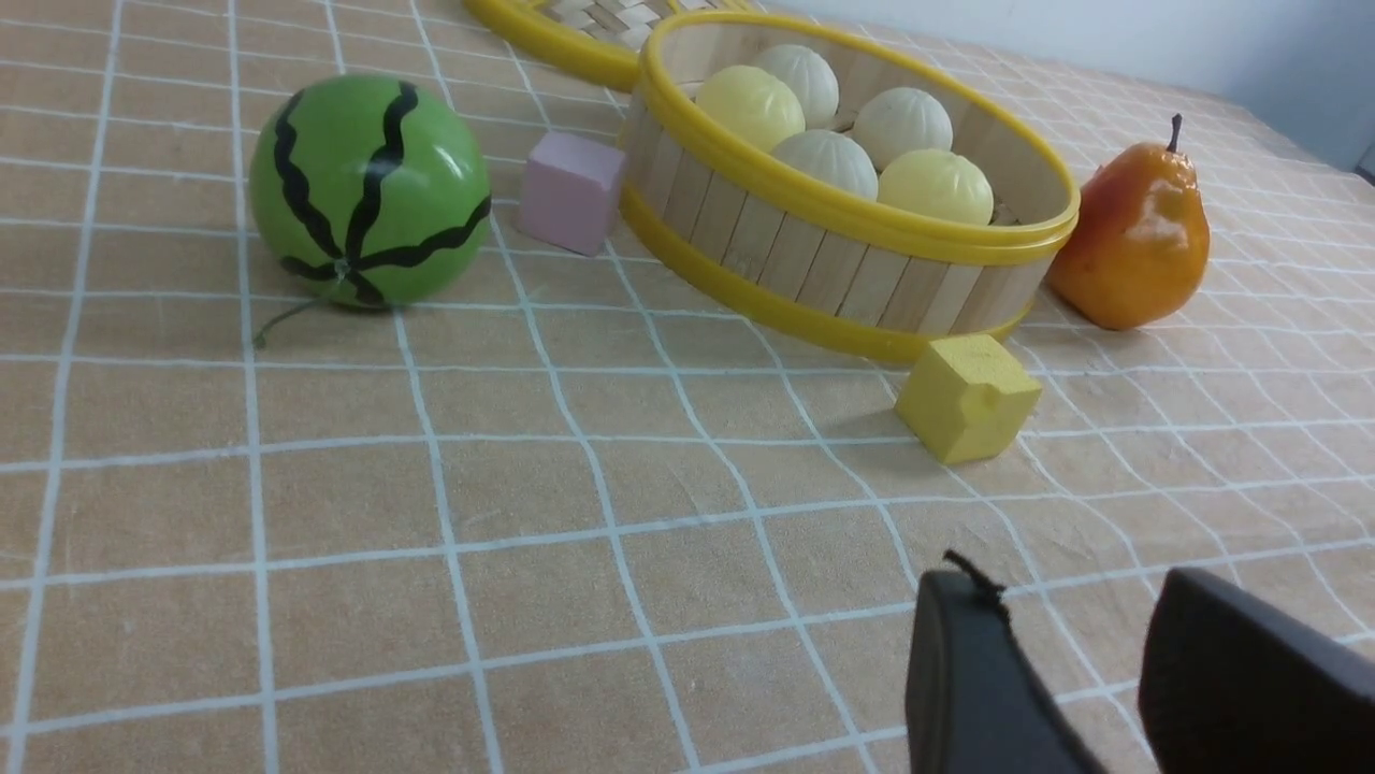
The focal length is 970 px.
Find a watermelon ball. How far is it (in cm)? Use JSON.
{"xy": [370, 186], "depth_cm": 28.6}
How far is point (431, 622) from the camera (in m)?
0.25
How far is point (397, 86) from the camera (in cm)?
30.0
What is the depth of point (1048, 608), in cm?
32.1
